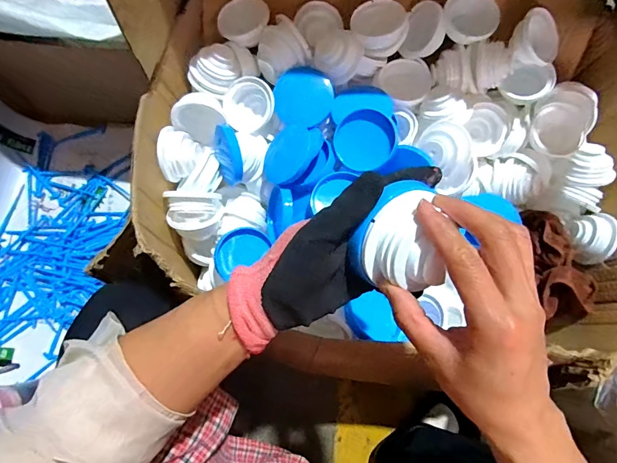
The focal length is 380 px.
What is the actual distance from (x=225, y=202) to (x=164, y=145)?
111 millimetres

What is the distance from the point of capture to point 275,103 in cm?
51.4

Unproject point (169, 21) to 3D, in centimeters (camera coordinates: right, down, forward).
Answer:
(-17.7, -26.8, 48.0)

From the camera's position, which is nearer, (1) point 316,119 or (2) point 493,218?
(2) point 493,218

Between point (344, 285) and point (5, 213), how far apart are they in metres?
0.811

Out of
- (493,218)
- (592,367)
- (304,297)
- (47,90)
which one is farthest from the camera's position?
(47,90)

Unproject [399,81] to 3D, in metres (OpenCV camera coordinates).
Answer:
(0.148, -0.244, 0.610)

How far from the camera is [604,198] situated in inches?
20.35

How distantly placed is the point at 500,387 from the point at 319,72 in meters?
0.438

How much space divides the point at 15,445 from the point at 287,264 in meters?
0.231

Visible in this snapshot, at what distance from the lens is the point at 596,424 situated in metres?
0.436

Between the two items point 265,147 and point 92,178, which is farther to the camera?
point 92,178

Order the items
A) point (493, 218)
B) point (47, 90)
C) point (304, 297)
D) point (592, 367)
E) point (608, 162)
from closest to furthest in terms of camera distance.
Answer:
point (493, 218) < point (304, 297) < point (592, 367) < point (608, 162) < point (47, 90)

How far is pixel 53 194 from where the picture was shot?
798 mm

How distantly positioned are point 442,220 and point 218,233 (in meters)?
0.358

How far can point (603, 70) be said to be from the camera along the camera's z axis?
1.697 ft

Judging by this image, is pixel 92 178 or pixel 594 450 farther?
pixel 92 178

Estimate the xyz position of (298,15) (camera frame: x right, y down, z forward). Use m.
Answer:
(-0.014, -0.308, 0.536)

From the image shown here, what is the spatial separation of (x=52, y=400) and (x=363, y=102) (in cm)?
45.9

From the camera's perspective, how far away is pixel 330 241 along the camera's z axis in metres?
0.244

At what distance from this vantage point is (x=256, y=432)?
71.6 centimetres

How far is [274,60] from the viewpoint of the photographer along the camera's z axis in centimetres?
50.7

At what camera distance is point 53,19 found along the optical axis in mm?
554
